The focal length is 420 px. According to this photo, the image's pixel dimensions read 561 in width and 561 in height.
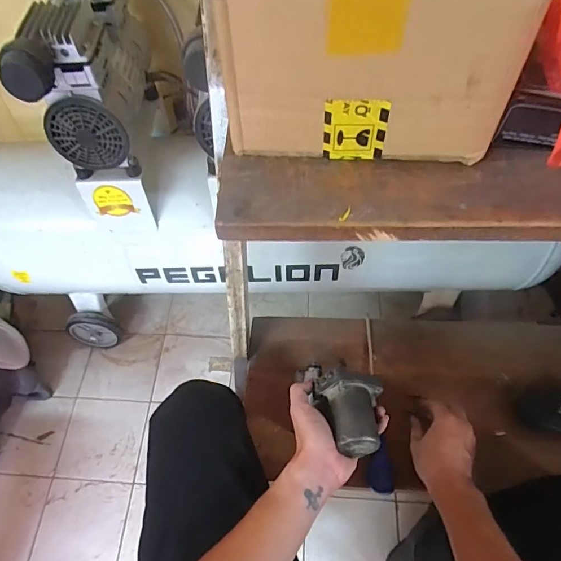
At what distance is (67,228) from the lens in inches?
32.20

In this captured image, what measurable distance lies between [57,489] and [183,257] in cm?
61.1

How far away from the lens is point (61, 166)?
80.1 cm

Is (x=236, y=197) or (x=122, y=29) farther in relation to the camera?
(x=122, y=29)

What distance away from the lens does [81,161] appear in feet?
2.303

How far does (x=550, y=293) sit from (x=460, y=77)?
1.014 meters

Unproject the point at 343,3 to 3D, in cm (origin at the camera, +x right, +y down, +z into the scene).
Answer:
(3.7, -16.4, 28.0)

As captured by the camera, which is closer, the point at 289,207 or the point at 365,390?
the point at 289,207

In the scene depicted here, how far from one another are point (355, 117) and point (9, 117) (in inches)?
38.95

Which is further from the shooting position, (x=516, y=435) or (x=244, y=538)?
(x=516, y=435)

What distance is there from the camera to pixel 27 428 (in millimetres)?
979

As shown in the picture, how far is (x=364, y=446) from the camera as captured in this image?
44.8cm

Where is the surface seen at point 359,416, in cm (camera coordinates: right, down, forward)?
(8.6, 15.1, 45.5)

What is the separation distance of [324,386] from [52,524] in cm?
78.2

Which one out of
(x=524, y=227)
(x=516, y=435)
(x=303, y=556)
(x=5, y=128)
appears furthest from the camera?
(x=5, y=128)

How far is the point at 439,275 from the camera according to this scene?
2.925 ft

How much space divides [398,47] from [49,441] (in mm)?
1069

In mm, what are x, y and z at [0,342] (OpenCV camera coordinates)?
(-652, 147, 940)

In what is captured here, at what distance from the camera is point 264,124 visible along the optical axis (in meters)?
0.350

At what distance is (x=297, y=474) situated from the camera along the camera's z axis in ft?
1.393

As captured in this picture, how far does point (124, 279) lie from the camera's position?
888 millimetres

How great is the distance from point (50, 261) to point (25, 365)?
0.912ft

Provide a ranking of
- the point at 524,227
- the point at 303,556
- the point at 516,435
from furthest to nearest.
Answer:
the point at 303,556, the point at 516,435, the point at 524,227
